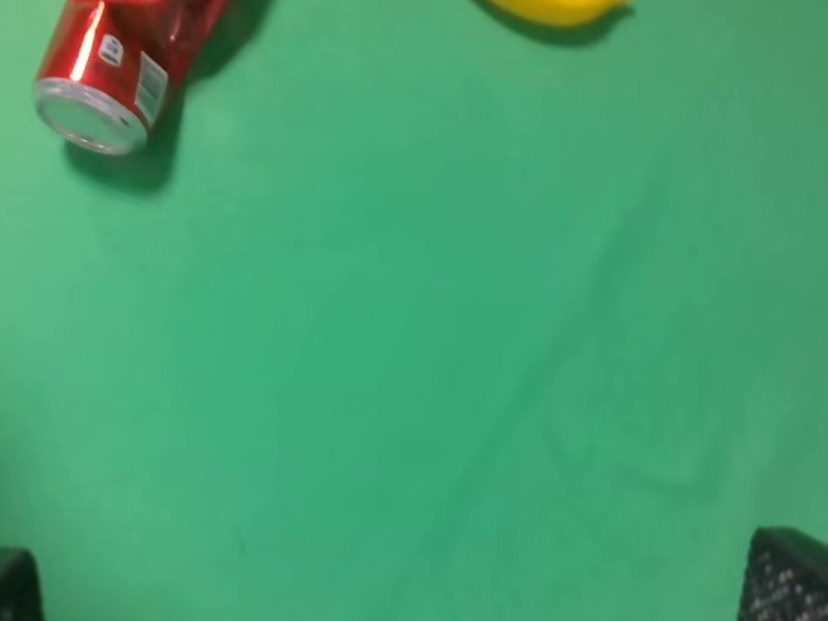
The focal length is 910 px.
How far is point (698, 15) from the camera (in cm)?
50.6
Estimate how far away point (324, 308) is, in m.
0.458
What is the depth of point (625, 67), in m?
0.497
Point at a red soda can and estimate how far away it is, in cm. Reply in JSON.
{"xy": [123, 50], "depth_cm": 43.6}
